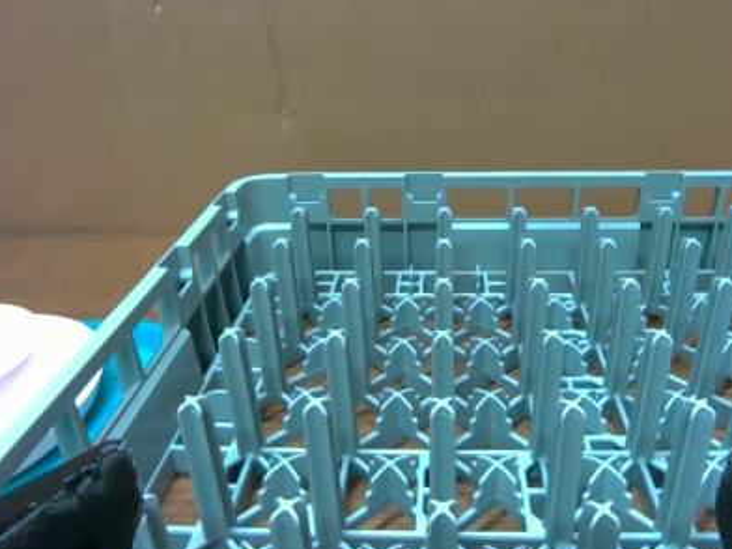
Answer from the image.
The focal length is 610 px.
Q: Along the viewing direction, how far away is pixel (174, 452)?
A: 13.6 inches.
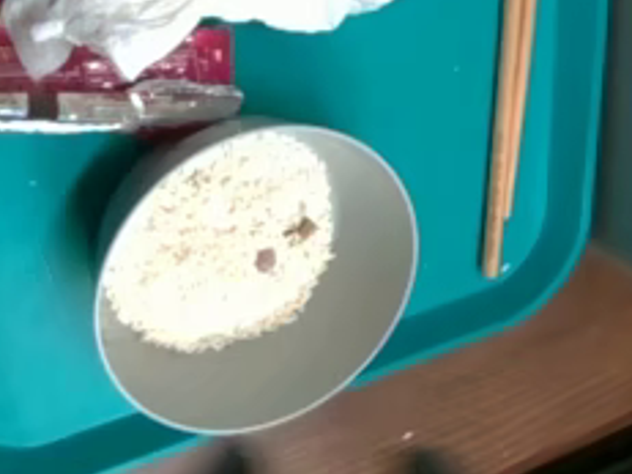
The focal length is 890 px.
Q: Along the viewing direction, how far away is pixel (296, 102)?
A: 13.2 inches.
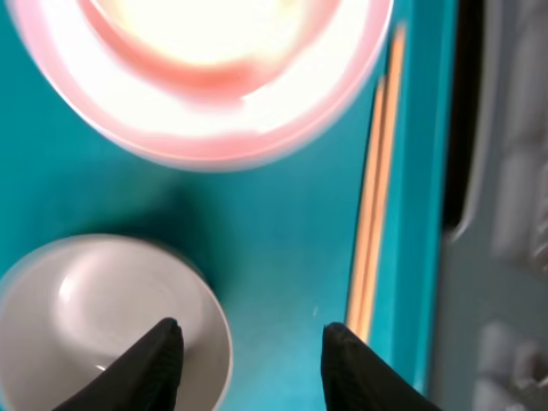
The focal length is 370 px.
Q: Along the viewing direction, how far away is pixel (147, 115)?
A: 7.5 inches.
